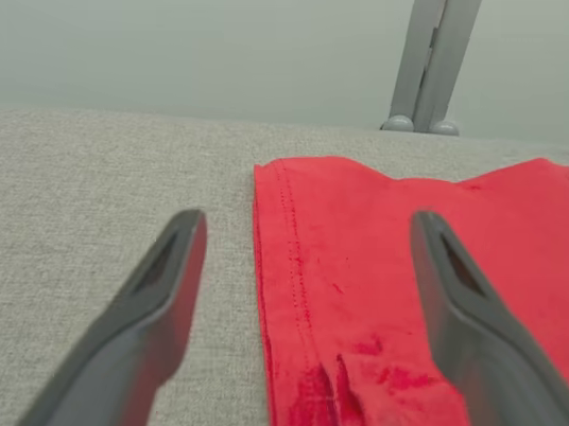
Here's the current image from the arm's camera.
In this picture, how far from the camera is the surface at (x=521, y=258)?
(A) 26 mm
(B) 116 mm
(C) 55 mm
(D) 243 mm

(D) 243 mm

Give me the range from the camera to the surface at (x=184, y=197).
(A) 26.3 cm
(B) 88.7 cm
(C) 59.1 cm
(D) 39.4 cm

(A) 26.3 cm

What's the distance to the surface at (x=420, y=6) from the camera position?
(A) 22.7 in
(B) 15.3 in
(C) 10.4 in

(A) 22.7 in

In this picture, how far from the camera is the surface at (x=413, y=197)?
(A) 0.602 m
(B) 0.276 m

(B) 0.276 m

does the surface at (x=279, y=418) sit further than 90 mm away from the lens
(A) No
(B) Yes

(B) Yes

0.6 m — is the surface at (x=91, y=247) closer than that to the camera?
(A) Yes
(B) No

(A) Yes

